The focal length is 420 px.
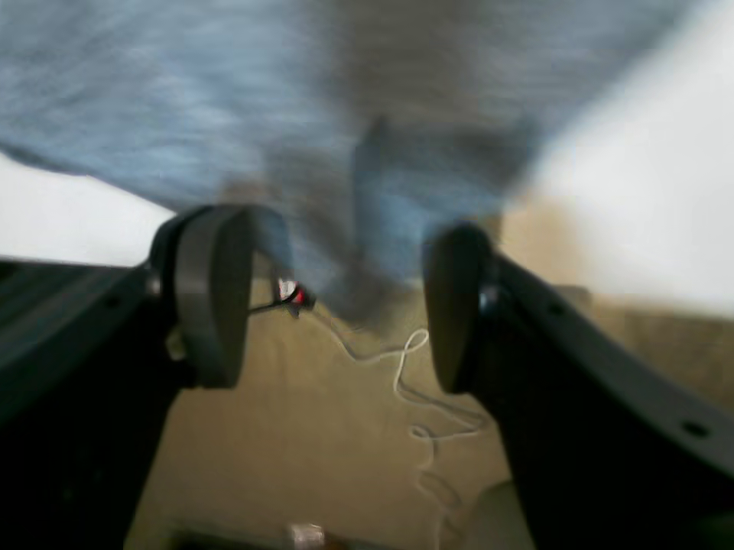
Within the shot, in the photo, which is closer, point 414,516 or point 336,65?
point 336,65

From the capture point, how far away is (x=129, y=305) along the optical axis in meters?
0.07

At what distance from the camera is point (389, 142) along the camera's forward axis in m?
0.11

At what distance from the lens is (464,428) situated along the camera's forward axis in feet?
3.67

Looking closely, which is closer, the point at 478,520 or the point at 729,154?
the point at 729,154

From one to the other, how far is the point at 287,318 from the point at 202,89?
923mm

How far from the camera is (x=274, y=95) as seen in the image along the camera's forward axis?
4.33 inches

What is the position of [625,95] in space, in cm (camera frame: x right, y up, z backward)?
(6.8, 4.8, -11.7)

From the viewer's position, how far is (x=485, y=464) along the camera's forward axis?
1.17 meters

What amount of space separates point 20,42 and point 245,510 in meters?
1.61

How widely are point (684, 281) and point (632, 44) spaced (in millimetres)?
76

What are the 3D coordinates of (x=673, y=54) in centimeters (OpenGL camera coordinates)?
(7.7, 5.6, -11.1)

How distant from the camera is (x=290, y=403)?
1141mm

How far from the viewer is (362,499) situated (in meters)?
1.31

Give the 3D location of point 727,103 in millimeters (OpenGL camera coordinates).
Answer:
(93, 45, -116)

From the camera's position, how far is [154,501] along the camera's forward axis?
4.791 feet

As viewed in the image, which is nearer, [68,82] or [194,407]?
[68,82]

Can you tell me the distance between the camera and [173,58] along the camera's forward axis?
10.8 centimetres

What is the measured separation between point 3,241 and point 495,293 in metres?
0.20

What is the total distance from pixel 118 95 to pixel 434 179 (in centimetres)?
9.3
